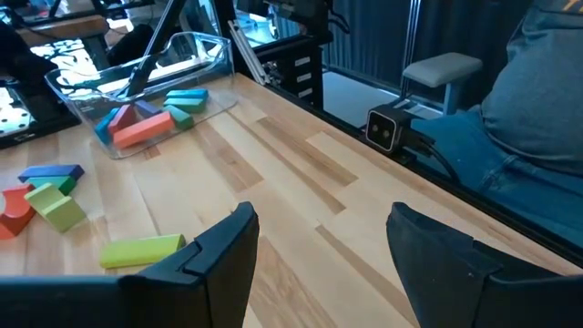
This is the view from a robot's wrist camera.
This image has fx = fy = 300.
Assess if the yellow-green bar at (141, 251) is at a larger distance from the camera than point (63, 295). yes
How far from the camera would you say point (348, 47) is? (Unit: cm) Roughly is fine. 249 cm
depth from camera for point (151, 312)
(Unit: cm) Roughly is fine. 4 cm
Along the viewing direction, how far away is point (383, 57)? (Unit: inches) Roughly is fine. 88 in
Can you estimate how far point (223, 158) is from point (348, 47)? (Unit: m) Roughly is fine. 2.37 m
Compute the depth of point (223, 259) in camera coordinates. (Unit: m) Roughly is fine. 0.07 m
